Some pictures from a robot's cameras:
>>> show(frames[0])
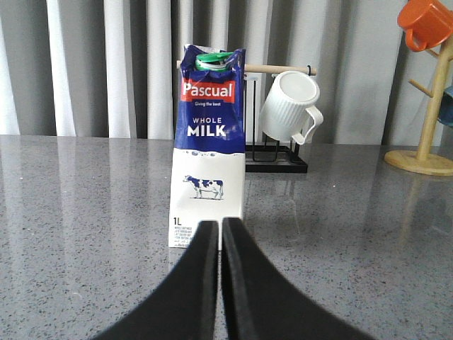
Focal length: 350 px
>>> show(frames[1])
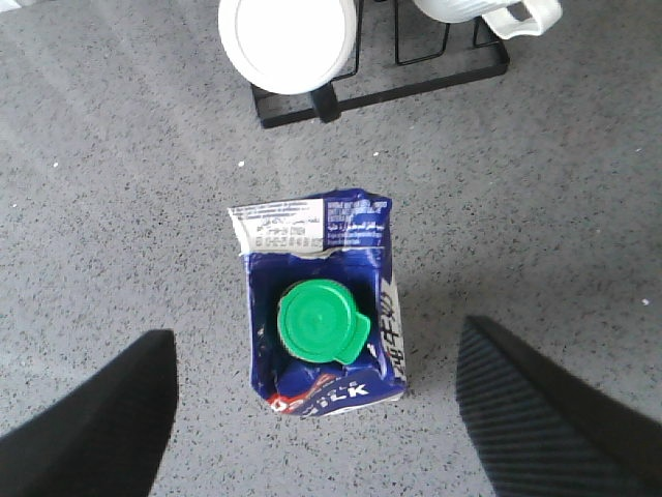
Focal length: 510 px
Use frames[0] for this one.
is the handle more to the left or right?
right

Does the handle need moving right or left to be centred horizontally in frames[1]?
left

